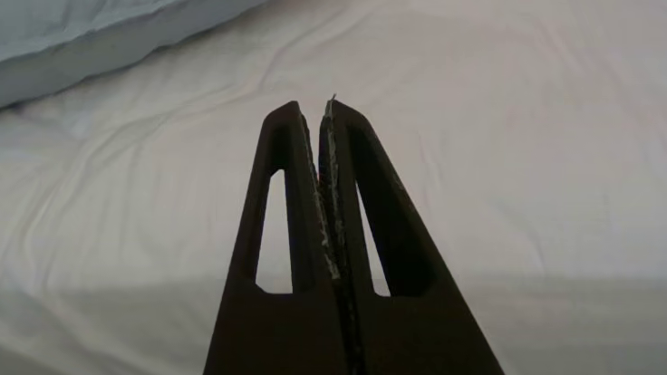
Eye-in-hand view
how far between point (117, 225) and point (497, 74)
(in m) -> roughly 0.363 meters
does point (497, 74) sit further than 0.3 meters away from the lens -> yep
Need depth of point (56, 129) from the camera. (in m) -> roughly 0.488 meters
